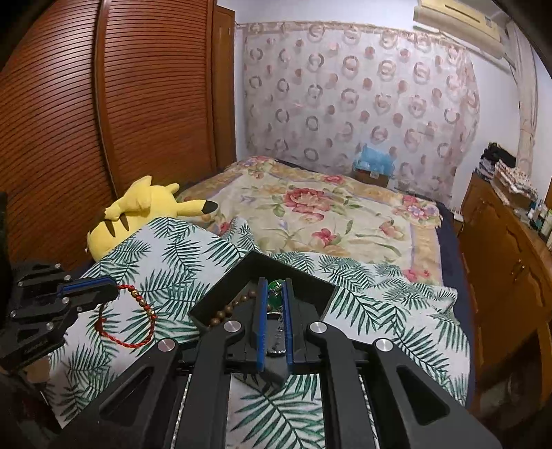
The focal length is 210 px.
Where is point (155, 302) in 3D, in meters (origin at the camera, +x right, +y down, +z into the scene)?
(-0.186, 0.107, 0.279)

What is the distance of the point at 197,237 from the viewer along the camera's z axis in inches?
15.86

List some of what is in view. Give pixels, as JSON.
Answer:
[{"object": "green pendant", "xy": [275, 298]}]

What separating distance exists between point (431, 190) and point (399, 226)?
1076mm

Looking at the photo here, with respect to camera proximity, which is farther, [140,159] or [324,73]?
[324,73]

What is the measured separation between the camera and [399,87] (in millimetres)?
1244

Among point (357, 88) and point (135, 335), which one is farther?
point (357, 88)

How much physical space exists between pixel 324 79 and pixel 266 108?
67.6cm

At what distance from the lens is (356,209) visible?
103.2 centimetres

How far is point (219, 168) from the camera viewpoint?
4.610 ft

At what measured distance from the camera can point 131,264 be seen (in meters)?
0.339

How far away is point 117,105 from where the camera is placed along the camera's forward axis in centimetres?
60.3

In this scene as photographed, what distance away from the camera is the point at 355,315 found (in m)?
0.267

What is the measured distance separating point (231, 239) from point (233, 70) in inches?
78.29

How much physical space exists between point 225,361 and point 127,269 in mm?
373

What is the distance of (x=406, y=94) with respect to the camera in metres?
1.247

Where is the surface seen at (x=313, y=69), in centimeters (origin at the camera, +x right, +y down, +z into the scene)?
(34.3, -147.2, 147.8)

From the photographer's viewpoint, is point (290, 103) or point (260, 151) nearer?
point (290, 103)
